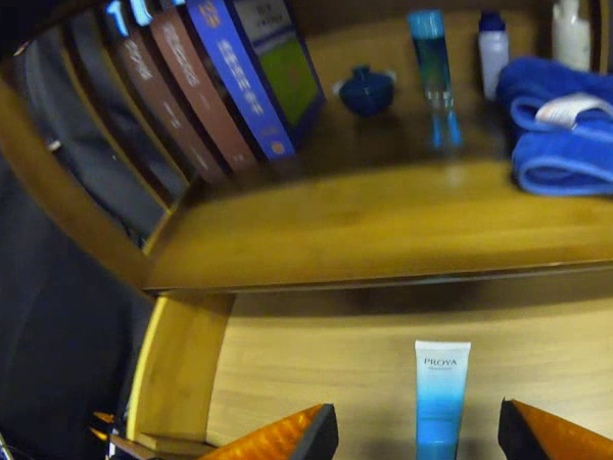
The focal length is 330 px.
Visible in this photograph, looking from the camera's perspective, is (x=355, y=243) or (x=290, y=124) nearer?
(x=355, y=243)

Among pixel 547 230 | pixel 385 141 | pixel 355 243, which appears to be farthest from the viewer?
pixel 385 141

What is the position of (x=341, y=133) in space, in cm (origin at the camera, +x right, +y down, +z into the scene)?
(3.3, -12.5, 36.6)

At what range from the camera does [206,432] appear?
0.266 metres

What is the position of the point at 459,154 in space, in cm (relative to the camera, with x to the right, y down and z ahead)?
(12.3, -7.6, 25.5)

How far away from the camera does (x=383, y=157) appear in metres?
0.295

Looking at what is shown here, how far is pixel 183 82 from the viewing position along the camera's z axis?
317mm

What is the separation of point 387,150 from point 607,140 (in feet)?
0.635

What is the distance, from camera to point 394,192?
25.2 centimetres

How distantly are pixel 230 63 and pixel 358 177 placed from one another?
201mm

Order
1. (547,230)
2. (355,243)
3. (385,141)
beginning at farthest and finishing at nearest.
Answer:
(385,141) → (355,243) → (547,230)

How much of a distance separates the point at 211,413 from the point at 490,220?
1.041 feet

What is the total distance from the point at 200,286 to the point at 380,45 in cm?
39.9

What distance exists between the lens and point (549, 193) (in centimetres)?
18.2

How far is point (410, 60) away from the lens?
1.295ft

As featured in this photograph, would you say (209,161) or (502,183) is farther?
(209,161)

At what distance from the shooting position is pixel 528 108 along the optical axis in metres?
0.197

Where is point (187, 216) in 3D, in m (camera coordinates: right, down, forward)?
(-0.144, -0.022, 0.383)

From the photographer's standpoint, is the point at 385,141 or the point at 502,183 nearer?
the point at 502,183

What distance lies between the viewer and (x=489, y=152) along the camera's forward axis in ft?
0.792

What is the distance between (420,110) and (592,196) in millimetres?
225

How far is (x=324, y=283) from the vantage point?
0.718 ft

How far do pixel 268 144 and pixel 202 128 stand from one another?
3.41 inches
